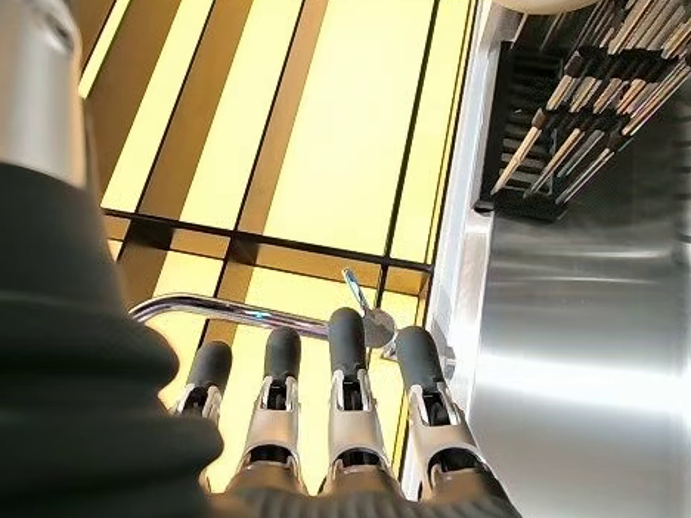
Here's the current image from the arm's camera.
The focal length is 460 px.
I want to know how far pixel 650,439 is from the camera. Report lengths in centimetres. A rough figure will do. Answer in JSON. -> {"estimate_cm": 42}
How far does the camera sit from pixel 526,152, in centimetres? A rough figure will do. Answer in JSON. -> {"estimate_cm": 42}
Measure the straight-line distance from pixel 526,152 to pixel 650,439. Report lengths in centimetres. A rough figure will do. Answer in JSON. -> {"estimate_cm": 26}
